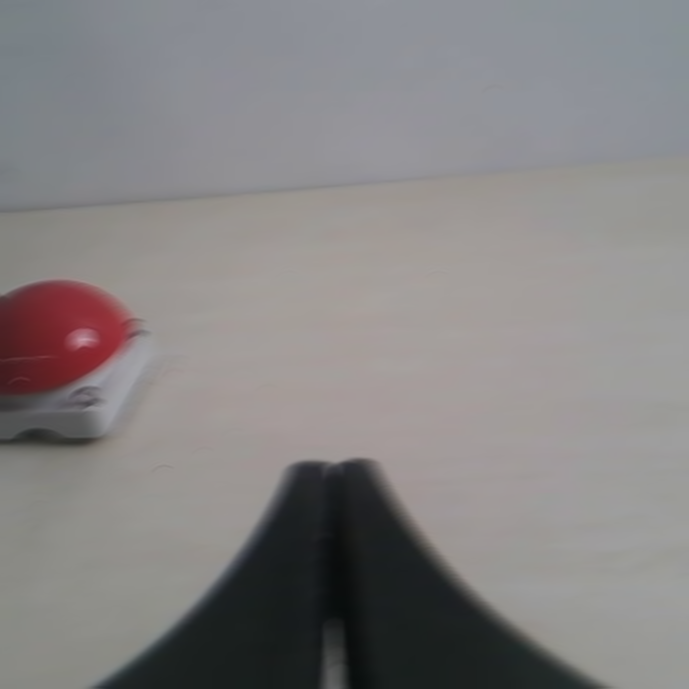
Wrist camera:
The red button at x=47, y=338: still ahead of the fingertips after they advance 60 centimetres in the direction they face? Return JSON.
{"estimate": false}
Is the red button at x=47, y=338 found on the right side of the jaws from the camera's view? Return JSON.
{"estimate": false}
